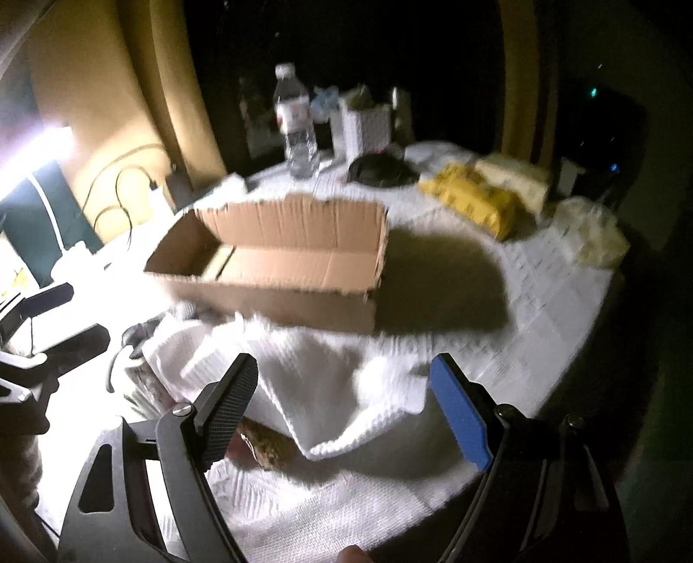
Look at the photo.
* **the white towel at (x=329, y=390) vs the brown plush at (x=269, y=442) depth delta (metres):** 0.036
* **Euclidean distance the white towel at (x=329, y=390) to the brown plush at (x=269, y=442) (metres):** 0.060
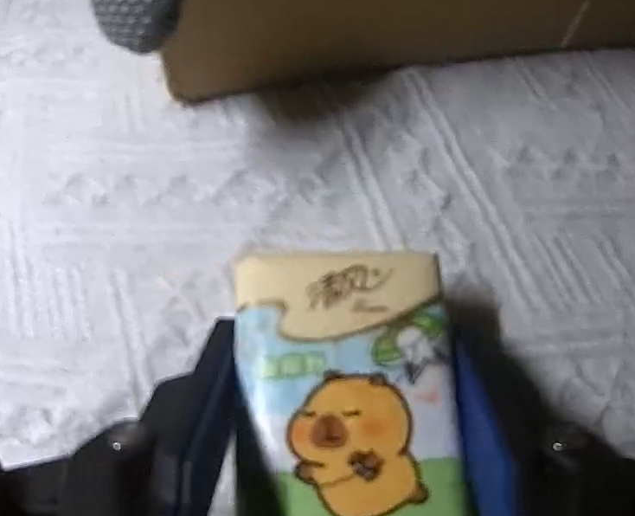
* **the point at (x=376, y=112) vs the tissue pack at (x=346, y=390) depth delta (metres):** 0.065
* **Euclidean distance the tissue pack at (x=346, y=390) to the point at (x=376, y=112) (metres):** 0.098
